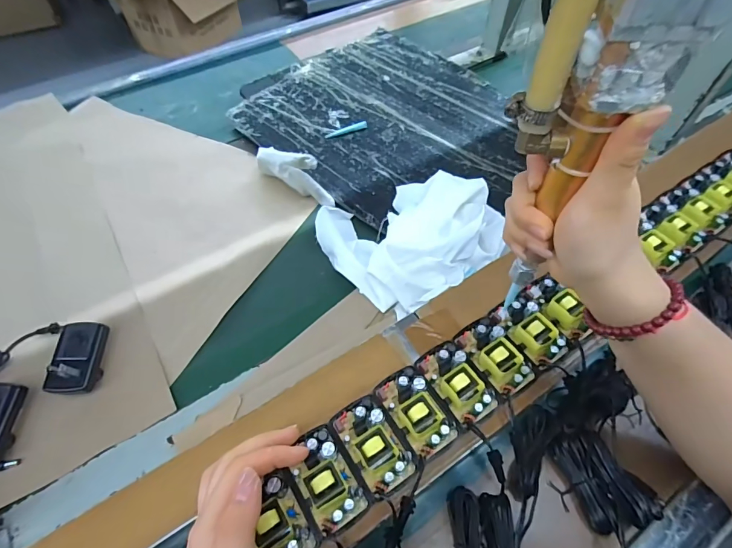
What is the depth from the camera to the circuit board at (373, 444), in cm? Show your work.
Opposite edges: (350, 403), (398, 486)
Real size parallel to the image plane: about 7.2 cm
Size in the image = sqrt((398 - 350)^2 + (486 - 403)^2) = 96 px
Focal length: about 390 px
Depth = focal length * real size / size in the image = 390 * 7.2 / 96 = 29.2 cm
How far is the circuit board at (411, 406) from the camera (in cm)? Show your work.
Opposite edges: (392, 375), (443, 448)
Real size parallel to the image plane: about 7.1 cm
Size in the image = sqrt((443 - 392)^2 + (448 - 375)^2) = 89 px
Depth = focal length * real size / size in the image = 390 * 7.1 / 89 = 31.1 cm
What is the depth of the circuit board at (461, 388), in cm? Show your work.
Opposite edges: (433, 350), (483, 418)
Real size parallel to the image plane: about 6.9 cm
Size in the image = sqrt((483 - 433)^2 + (418 - 350)^2) = 84 px
Depth = focal length * real size / size in the image = 390 * 6.9 / 84 = 32.0 cm
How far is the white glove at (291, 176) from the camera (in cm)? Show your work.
Opposite edges: (256, 157), (334, 200)
Real size parallel to the image plane: about 12.0 cm
Size in the image = sqrt((334 - 256)^2 + (200 - 157)^2) = 89 px
Depth = focal length * real size / size in the image = 390 * 12.0 / 89 = 52.6 cm
